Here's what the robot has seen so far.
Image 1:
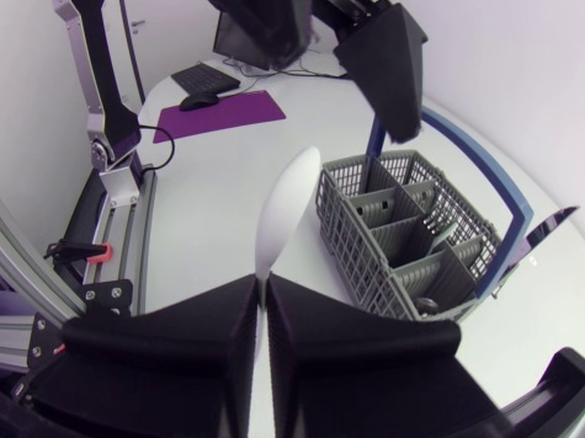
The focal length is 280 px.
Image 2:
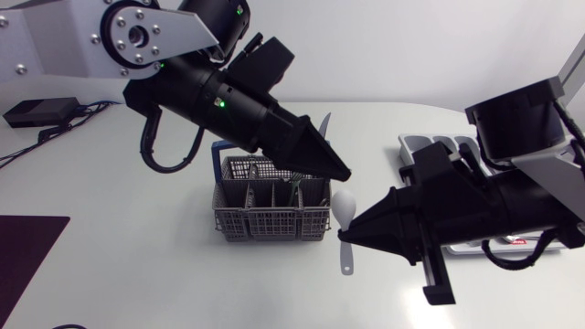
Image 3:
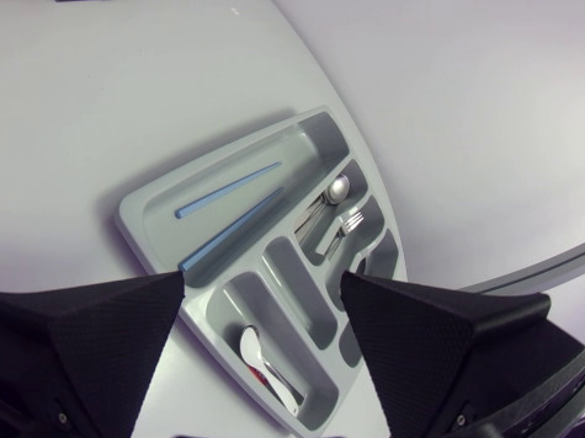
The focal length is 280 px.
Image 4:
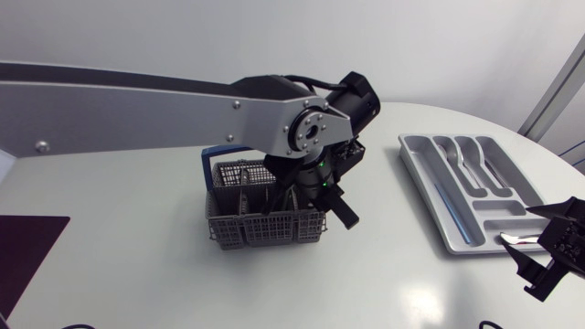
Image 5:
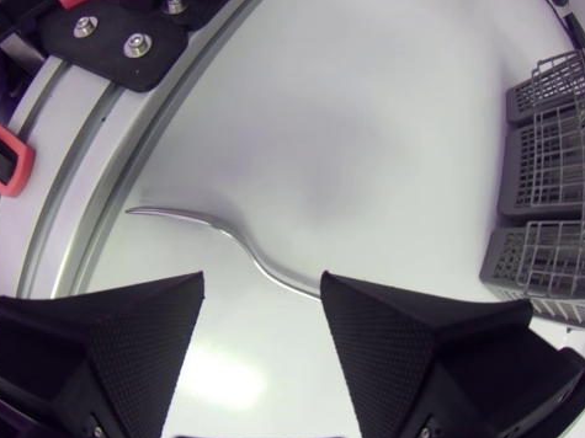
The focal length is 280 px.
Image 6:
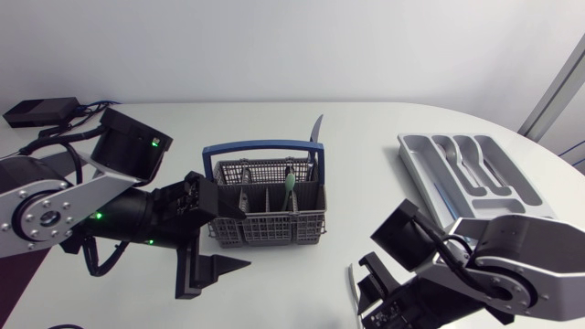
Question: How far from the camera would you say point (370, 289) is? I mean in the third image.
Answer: 8.4 cm.

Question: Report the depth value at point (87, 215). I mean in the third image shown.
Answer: 16.1 cm.

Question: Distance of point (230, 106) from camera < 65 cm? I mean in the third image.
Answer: Yes.

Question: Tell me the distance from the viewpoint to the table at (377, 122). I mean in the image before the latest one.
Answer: 17.3 cm.

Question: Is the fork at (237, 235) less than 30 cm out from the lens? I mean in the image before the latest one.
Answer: Yes.

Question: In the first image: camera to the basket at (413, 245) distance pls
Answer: 29.9 cm.

